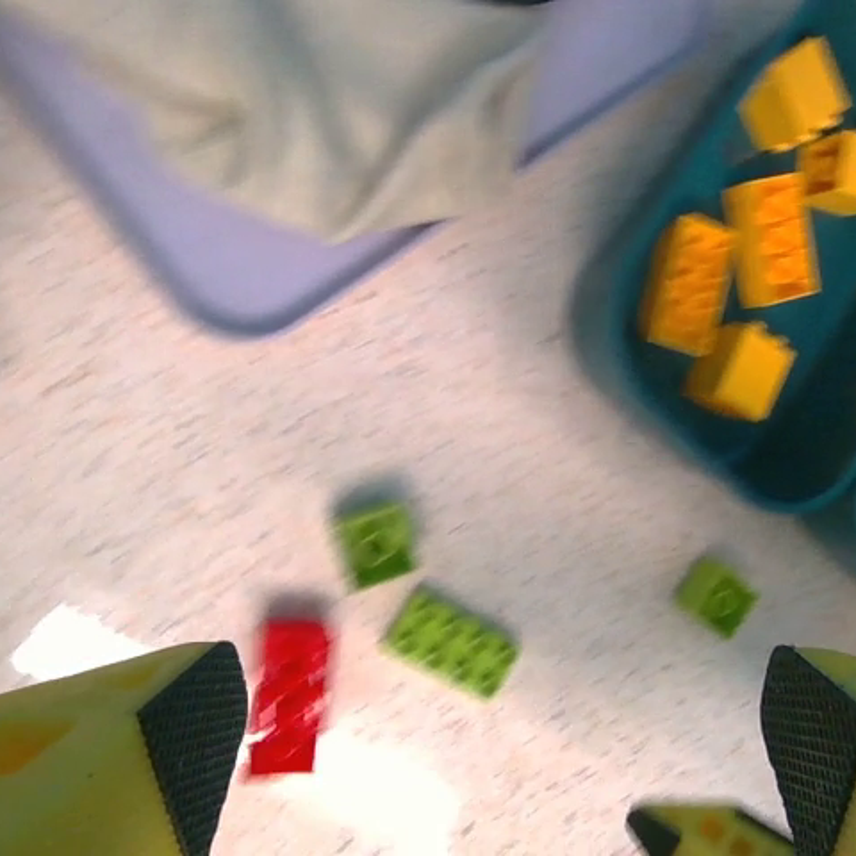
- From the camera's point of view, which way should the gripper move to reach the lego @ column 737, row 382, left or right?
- Right.
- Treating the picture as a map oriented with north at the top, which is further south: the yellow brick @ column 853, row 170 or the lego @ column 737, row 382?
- The lego.
